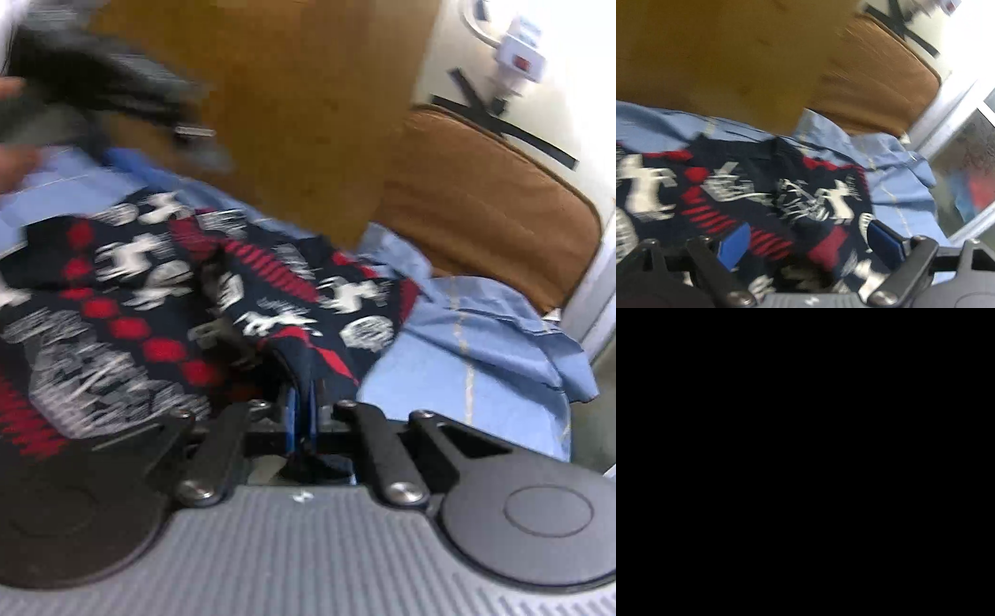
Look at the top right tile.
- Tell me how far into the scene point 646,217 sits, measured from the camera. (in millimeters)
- Seen from the camera, point 646,217 lies at a depth of 171 millimeters.
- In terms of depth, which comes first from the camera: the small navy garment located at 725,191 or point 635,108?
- Of the small navy garment located at 725,191 and point 635,108, nearest the camera position is the small navy garment located at 725,191.
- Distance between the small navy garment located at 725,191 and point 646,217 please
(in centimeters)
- distance from the small navy garment located at 725,191 to point 646,217 is roughly 7.8 centimeters
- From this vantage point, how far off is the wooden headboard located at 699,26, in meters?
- The camera is separated from the wooden headboard located at 699,26 by 0.244 meters.
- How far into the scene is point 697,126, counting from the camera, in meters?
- The distance between the lens and point 697,126 is 0.300 meters.
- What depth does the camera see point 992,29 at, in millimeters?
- The distance from the camera to point 992,29 is 390 millimeters.
